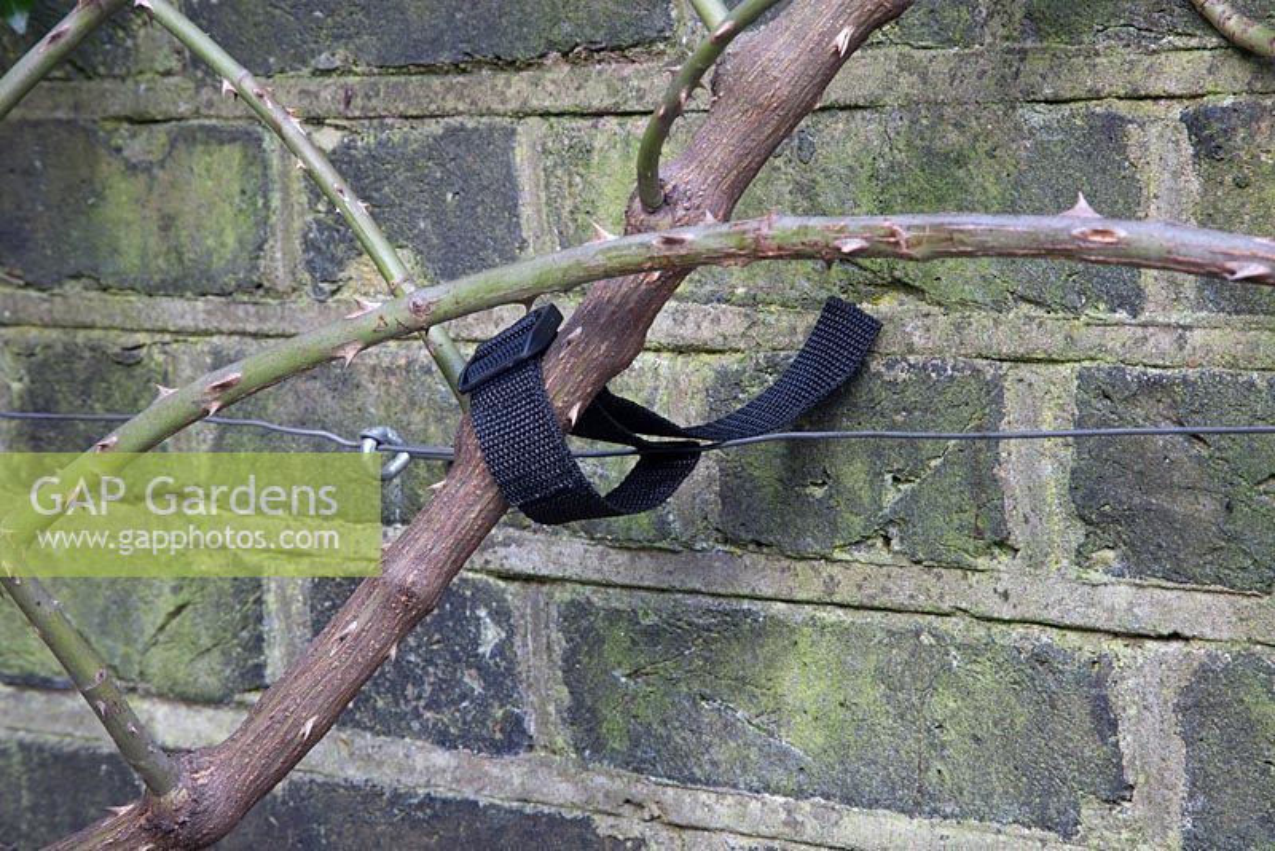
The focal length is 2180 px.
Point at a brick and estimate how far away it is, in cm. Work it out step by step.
Location: (885, 184)
Opposite edges: (545, 188), (1143, 203)
Size in pixels = √((1143 − 545)² + (203 − 188)²) = 598 px
True size ≈ 21.7 cm
Depth = focal length × true size ÷ size in pixels = 2180 × 21.7 ÷ 598 = 79.1 cm
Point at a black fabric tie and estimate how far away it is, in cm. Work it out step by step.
Location: (623, 419)
Opposite edges: (480, 445), (856, 372)
Size in pixels = √((856 − 480)² + (445 − 372)²) = 383 px
True size ≈ 12.8 cm
Depth = focal length × true size ÷ size in pixels = 2180 × 12.8 ÷ 383 = 72.9 cm
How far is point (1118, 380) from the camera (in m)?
0.771
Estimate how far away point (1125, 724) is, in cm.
78.2
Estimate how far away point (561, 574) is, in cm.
86.4
